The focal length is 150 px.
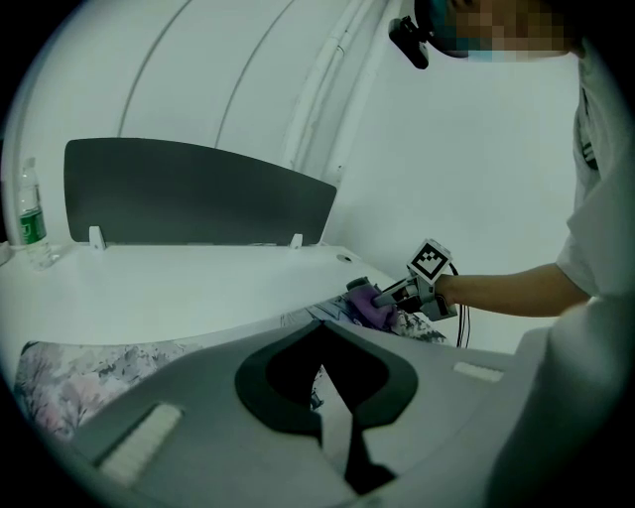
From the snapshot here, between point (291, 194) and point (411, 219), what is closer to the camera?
point (291, 194)

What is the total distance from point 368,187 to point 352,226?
0.678 feet

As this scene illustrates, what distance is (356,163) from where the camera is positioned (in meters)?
0.68

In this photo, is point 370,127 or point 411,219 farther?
point 370,127

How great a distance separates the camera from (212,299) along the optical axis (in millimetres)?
227

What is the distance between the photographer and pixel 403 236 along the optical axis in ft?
1.88

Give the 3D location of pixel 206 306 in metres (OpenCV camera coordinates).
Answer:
(-0.189, 0.093, 0.209)

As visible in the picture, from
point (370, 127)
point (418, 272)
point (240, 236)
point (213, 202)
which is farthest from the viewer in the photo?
point (370, 127)

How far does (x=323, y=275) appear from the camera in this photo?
0.43 metres

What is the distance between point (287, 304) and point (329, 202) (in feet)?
1.30

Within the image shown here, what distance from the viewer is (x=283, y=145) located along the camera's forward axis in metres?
0.41

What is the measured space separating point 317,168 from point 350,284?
49.1cm

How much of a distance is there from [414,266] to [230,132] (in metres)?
0.60

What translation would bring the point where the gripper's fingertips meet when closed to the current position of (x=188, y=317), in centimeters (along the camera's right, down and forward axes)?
(-20.9, 4.9, 6.6)

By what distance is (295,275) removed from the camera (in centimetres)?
38.9

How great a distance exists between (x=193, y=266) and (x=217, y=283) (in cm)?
8.3

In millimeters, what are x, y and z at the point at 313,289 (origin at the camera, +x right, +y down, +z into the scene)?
(-14, 94, 359)

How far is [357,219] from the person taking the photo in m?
0.71

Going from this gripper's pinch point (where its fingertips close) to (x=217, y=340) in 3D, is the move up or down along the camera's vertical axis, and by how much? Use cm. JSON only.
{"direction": "down", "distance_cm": 7.3}

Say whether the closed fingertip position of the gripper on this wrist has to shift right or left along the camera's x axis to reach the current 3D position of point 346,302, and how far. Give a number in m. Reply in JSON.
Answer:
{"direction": "right", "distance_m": 0.060}

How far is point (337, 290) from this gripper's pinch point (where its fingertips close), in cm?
28.5

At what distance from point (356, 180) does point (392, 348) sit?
0.76m

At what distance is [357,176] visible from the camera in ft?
2.26

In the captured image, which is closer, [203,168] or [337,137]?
[203,168]

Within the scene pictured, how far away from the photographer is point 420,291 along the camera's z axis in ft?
0.82

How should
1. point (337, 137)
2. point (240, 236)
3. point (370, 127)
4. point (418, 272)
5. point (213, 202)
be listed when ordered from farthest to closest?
1. point (370, 127)
2. point (337, 137)
3. point (240, 236)
4. point (213, 202)
5. point (418, 272)

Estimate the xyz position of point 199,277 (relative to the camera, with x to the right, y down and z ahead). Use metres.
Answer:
(-0.245, 0.055, 0.258)
